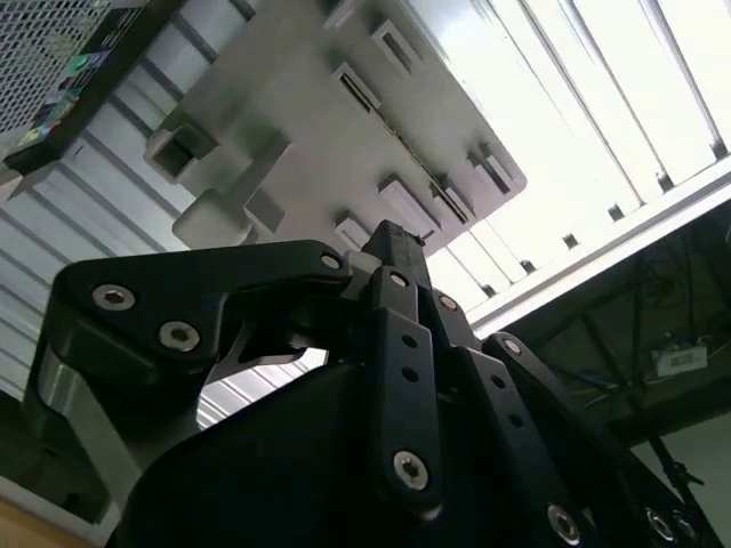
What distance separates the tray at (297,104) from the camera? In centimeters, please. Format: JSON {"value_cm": 31.9}
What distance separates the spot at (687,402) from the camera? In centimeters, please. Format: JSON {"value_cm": 148.2}
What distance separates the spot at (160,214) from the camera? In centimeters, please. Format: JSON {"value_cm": 37.8}
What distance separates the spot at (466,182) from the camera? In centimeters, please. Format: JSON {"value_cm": 34.2}
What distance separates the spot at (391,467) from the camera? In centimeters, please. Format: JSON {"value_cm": 6.4}
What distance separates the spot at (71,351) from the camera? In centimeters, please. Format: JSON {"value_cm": 7.2}
